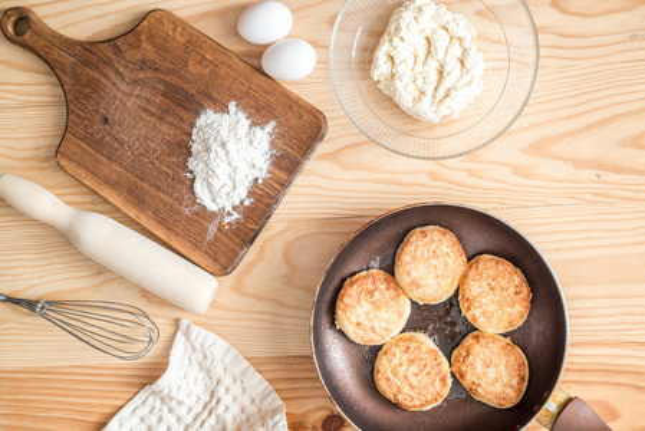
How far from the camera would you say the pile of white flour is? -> 34.4 in
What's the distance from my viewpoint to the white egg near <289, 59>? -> 34.1 in
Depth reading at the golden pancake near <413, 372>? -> 34.3 in
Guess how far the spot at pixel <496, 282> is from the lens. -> 34.3 in
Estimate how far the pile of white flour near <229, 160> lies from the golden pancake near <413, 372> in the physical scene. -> 11.3 in
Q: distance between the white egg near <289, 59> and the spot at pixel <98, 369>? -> 15.7 in
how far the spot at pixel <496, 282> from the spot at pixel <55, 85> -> 20.5 in
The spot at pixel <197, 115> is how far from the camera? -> 35.5 in
